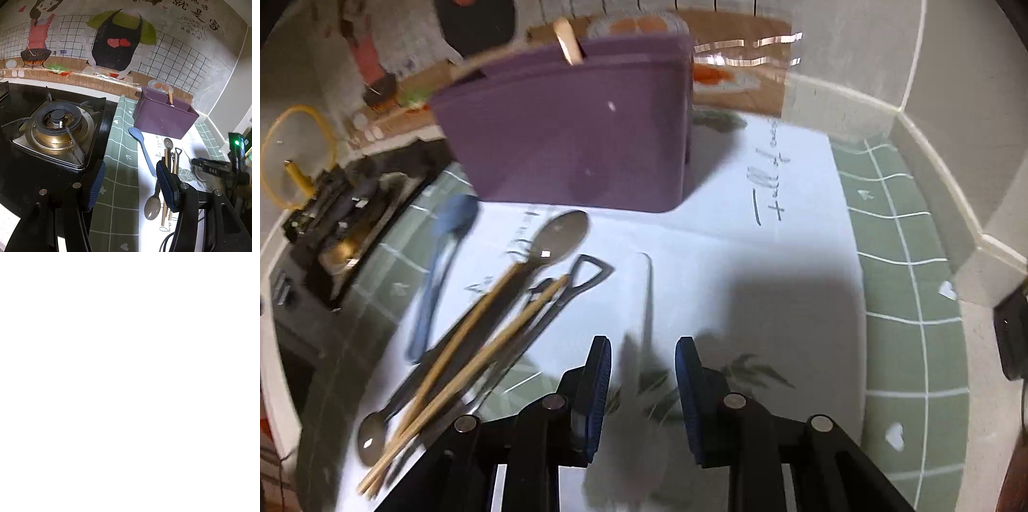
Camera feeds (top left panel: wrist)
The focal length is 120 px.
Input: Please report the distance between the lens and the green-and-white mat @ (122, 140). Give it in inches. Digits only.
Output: 11.2
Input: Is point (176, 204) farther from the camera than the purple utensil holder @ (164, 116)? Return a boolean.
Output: false
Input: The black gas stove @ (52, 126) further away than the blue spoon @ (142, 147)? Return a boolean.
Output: false
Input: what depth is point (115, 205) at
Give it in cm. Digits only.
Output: 16.5
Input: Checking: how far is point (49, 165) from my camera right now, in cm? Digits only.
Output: 18.2
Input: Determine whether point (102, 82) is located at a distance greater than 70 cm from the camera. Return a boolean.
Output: false
